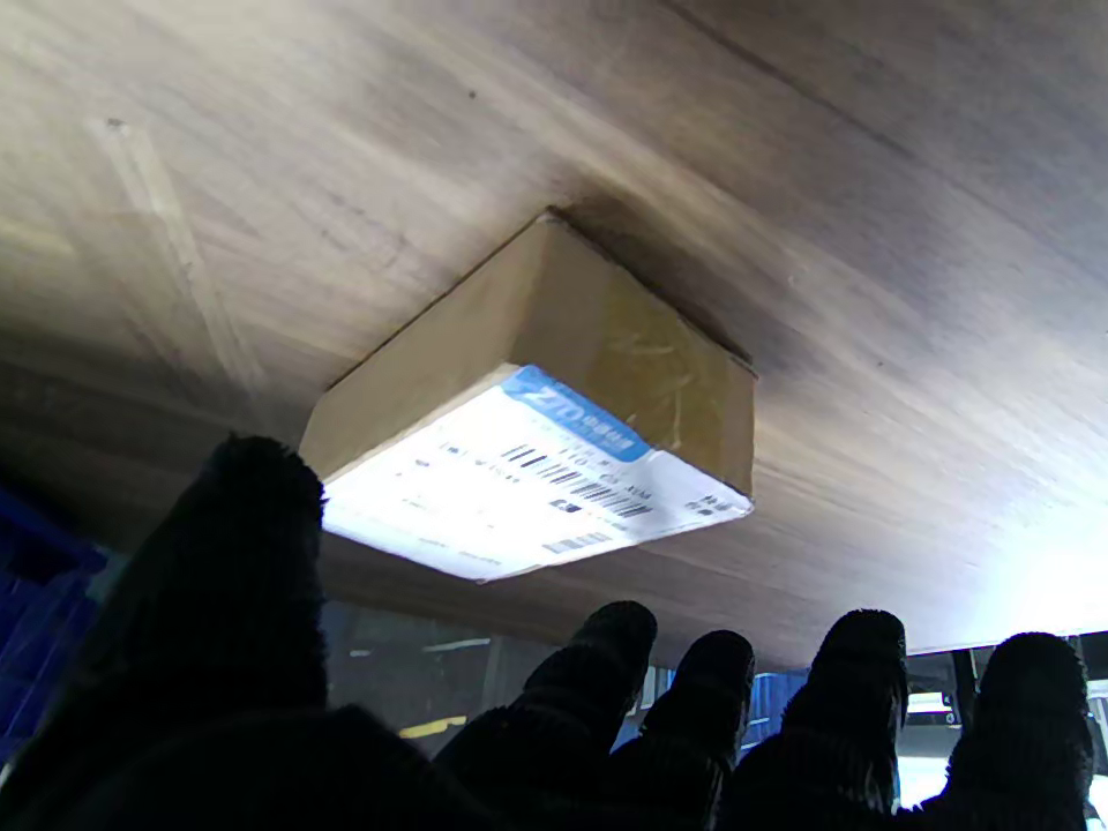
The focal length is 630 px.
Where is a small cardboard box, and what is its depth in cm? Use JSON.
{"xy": [530, 440], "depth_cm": 14.3}
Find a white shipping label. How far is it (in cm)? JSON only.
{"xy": [524, 486], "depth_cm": 16.2}
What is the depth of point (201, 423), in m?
0.250
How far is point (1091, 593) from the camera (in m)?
0.337
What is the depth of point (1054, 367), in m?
0.175
